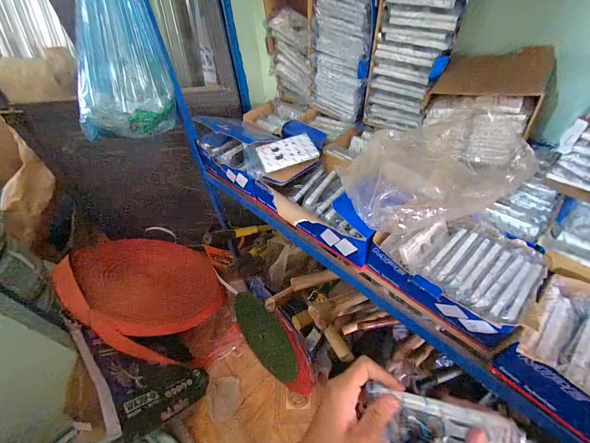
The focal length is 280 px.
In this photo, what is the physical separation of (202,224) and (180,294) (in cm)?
33.6

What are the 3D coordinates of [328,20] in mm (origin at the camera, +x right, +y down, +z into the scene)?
(74, -438, 601)

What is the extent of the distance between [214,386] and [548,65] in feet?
4.234

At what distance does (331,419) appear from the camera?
29.0 centimetres

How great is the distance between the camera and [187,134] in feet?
2.228

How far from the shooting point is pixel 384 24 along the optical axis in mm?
546

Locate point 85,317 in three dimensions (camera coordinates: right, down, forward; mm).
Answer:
(-684, 312, 897)

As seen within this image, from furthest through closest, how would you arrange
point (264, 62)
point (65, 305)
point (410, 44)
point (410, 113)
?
point (65, 305) > point (264, 62) > point (410, 113) > point (410, 44)

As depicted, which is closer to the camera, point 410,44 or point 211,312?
point 410,44

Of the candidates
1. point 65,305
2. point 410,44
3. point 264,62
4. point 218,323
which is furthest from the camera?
point 218,323

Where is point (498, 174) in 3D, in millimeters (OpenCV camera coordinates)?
(320, -74, 432)

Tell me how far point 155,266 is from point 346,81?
3.531 ft

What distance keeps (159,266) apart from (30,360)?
0.497 m

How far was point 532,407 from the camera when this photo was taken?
0.354m

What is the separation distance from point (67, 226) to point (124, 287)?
495 millimetres

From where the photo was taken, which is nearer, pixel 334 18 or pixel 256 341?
pixel 334 18

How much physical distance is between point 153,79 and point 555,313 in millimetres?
727

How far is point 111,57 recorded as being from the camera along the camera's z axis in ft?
1.526

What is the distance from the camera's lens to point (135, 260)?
120.0 cm

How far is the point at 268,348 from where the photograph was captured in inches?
42.29

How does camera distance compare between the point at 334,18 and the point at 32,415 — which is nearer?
the point at 334,18

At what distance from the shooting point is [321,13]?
1.973 feet

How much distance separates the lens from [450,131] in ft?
1.520
